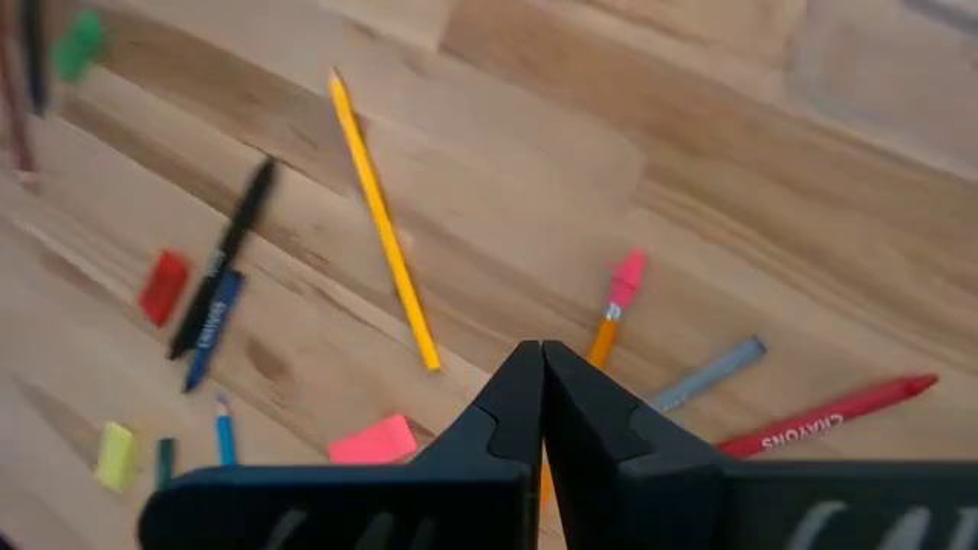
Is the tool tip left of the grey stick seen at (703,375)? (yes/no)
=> yes
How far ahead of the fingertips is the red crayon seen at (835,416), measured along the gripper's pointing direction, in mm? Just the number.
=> 74
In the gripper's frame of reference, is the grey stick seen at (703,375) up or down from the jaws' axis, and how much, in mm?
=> 62 down
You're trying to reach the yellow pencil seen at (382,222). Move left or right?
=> left
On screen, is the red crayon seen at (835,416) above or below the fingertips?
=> below
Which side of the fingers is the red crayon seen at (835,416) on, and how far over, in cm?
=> 12.8 right
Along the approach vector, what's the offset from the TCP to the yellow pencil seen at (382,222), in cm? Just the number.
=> 15.7
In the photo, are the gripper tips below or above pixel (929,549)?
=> above
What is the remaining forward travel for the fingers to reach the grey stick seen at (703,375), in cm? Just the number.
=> 9.5
